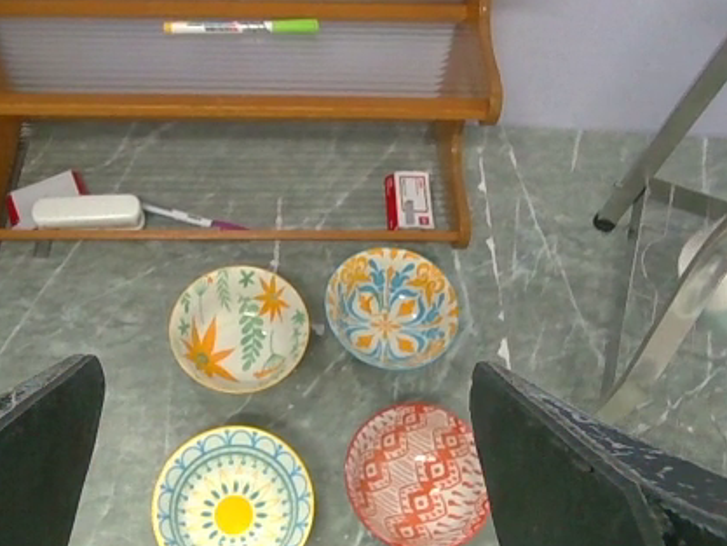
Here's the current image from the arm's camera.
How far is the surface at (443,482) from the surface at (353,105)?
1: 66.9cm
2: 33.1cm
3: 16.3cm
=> 2
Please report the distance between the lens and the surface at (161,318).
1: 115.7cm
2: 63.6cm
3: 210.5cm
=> 2
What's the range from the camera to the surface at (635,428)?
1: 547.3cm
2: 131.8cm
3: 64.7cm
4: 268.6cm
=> 3
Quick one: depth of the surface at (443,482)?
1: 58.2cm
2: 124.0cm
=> 1
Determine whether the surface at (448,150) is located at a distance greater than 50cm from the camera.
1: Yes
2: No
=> 1
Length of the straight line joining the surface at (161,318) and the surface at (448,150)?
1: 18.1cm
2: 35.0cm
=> 2
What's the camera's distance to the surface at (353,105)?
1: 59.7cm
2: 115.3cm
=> 1
